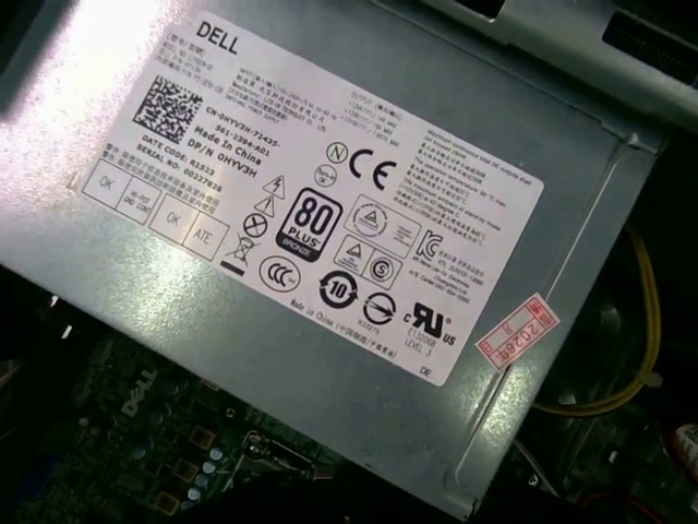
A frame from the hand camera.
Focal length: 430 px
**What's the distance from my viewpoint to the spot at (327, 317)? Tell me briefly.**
The camera is 7.9 cm from the spot at (327, 317).

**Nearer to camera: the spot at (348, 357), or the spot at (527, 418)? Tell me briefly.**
The closer one is the spot at (348, 357).

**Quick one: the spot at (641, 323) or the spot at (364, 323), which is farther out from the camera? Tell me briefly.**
The spot at (641, 323) is farther.

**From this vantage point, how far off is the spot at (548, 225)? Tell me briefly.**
The depth is 8.0 cm.

